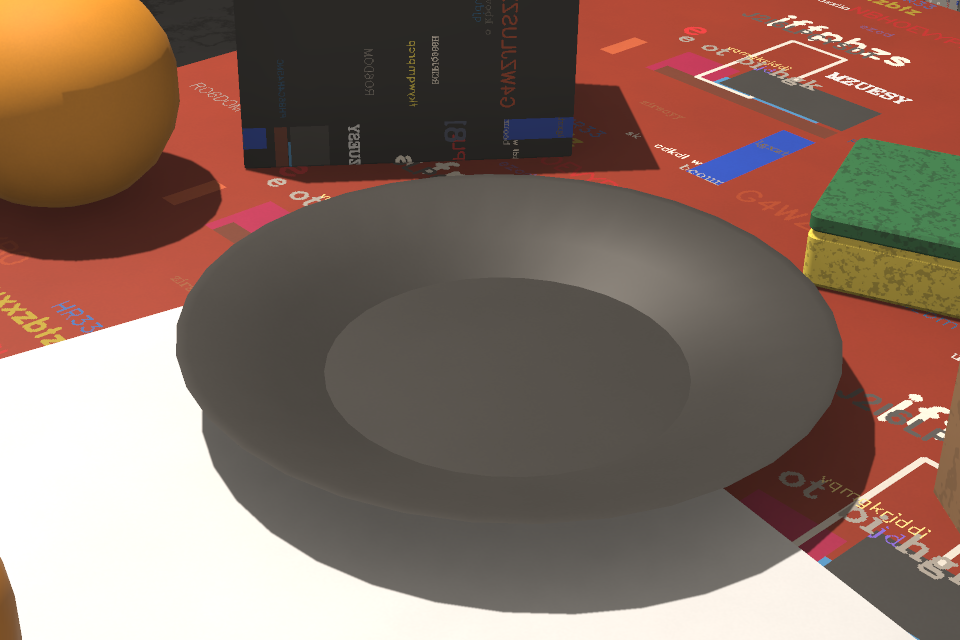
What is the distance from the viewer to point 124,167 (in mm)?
496

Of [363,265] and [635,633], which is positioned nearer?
[635,633]

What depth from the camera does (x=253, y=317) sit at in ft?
1.42

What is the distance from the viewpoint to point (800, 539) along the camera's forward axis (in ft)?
1.24

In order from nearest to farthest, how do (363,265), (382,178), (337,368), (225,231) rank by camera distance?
(337,368) < (363,265) < (225,231) < (382,178)

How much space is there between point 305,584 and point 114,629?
4.3 cm

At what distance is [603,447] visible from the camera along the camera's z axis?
0.40 m

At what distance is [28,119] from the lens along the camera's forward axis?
0.47 meters

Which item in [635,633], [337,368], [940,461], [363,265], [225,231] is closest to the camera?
[635,633]

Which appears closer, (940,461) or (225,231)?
(940,461)

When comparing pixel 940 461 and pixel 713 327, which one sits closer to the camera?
pixel 940 461

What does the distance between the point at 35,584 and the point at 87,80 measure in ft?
0.58

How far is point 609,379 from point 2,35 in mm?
207

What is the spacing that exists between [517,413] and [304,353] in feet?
0.20

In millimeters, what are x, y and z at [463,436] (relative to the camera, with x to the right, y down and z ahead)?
(-4, 29, 403)

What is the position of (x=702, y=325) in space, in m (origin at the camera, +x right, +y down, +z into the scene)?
(0.062, 0.002, 0.444)

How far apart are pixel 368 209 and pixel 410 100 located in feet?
0.23

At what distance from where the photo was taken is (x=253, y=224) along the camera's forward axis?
0.51 meters

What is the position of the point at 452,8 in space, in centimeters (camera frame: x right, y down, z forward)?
(-0.9, -10.2, 52.4)

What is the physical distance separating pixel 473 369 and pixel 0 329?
137mm

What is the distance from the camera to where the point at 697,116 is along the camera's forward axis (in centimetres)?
58.9

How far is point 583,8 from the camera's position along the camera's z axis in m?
0.69

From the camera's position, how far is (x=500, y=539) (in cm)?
37.5
